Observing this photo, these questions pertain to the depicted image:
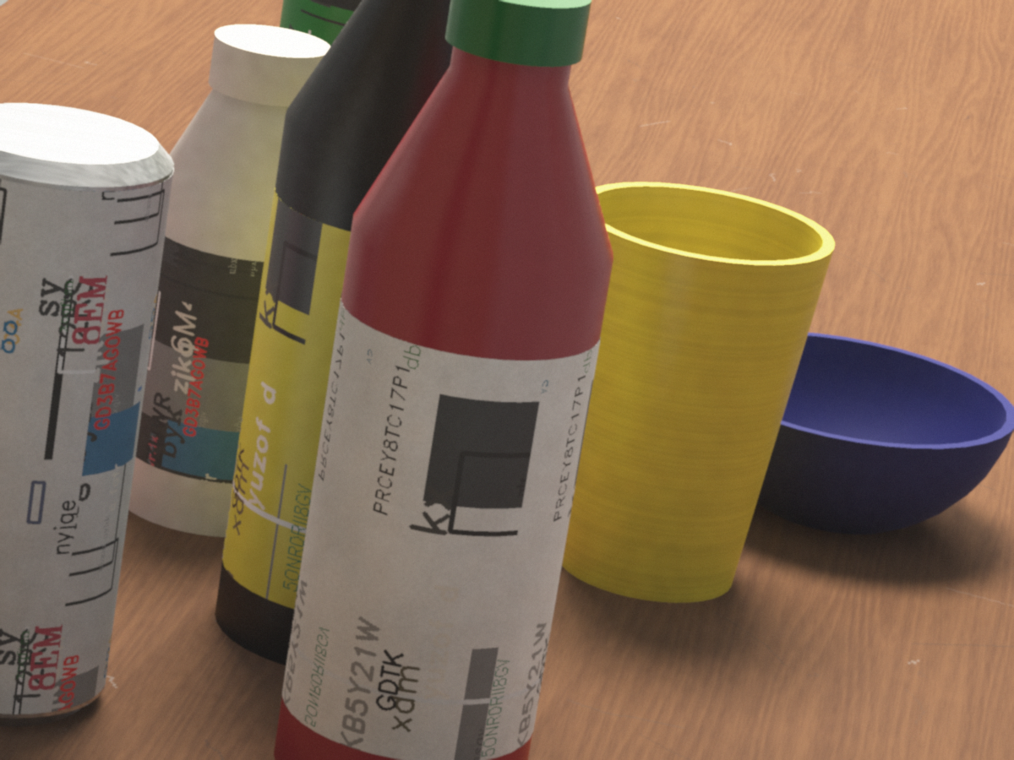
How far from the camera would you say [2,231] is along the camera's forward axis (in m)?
0.854

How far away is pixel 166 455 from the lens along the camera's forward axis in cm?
102.2

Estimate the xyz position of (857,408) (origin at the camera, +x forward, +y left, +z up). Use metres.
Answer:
(1.152, -0.102, -0.008)

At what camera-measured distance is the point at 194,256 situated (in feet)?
3.297

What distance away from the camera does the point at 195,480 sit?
3.352ft

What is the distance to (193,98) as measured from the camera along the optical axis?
4.709 feet

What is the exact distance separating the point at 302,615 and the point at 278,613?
67mm

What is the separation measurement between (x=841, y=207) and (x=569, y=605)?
0.442 m

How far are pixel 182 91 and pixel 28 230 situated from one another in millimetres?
594

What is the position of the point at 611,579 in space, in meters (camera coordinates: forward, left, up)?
(1.031, -0.027, -0.052)

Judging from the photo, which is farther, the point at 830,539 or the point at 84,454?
the point at 830,539

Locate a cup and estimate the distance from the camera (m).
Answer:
(689, 384), 1.005 m

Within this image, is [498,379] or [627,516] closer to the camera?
[498,379]

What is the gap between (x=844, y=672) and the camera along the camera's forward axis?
3.296ft

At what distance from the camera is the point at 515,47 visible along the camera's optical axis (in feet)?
2.748

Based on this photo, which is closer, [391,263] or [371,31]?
[391,263]

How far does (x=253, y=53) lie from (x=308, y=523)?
0.530 feet

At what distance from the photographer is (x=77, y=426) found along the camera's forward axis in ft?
2.857
